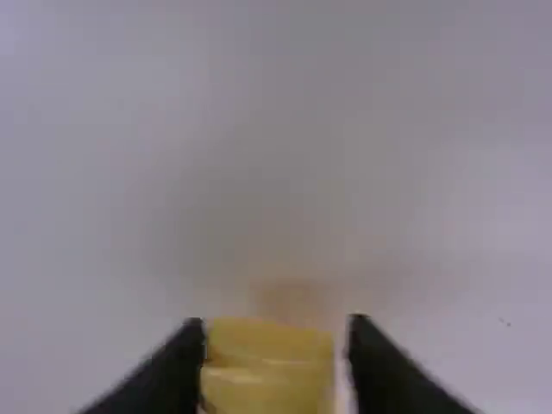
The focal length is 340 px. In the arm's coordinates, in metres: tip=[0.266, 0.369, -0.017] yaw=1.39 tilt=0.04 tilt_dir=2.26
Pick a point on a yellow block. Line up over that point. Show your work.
Yellow block: pixel (269, 372)
Spot straight below the gripper: (277, 294)
Error right in the picture ≈ -0.002 m
Error up in the picture ≈ -0.009 m
Picture right, in the arm's axes = (cos(yaw), sin(yaw)) = (cos(1.39), sin(1.39)) = (0.180, 0.984)
Picture up, in the arm's axes = (-sin(yaw), cos(yaw)) = (-0.984, 0.180)
Move = error right × picture right + error up × picture up = -0.002 × (0.180, 0.984) + (-0.009) × (-0.984, 0.180) = (0.008, -0.004) m
Goal = tip + move = (0.266, 0.369) + (0.008, -0.004) = (0.274, 0.365) m
Length of the move = √(0.008² + (-0.004)²) = 0.009 m
Already lined up (within 0.02 m)? 0.009 < 0.02, so yes
